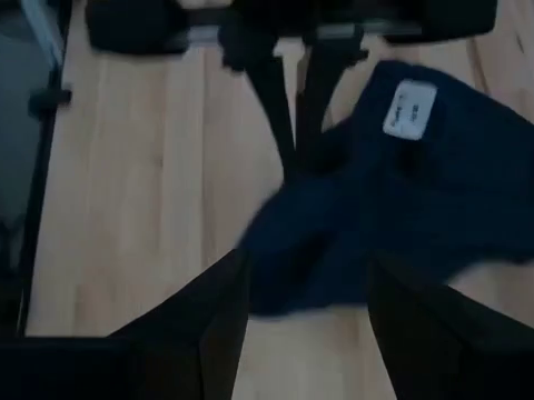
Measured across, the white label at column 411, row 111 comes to 3 centimeters.
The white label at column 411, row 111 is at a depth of 32 centimeters.
